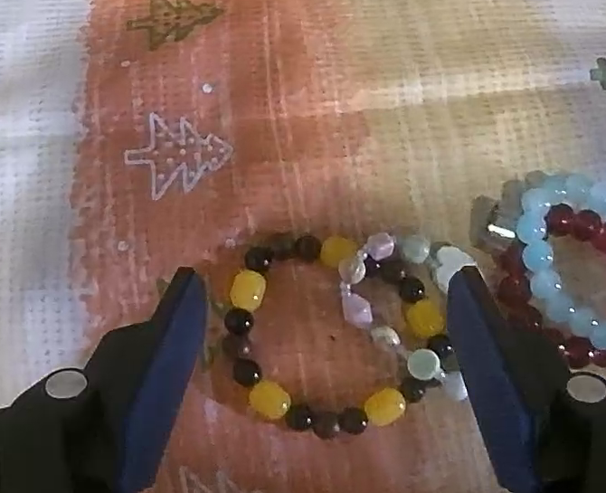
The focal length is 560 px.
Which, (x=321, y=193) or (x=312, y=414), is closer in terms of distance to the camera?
(x=312, y=414)

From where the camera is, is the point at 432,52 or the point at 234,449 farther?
the point at 432,52

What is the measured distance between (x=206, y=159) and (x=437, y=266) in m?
0.10

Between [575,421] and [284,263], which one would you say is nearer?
[575,421]

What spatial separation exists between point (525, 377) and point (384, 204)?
13.1cm

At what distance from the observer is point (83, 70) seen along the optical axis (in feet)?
0.71

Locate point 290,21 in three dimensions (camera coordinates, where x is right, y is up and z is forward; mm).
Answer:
(-6, 98, 229)

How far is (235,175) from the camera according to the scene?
211 millimetres

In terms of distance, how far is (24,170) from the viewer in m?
0.20

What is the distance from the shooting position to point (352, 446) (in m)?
0.19

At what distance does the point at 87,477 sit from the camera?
7.0 centimetres

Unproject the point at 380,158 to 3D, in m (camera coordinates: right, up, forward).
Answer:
(0.030, 0.034, 0.215)

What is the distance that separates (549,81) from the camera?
0.22 meters

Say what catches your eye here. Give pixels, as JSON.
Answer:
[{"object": "pastel bracelet", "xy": [401, 318]}, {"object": "yellow-and-dark bead bracelet", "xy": [316, 336]}]

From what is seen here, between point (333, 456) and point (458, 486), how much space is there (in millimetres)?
48

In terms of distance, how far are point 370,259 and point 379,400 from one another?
5.2 centimetres

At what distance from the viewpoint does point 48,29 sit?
0.22 meters

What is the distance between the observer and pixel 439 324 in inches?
7.82
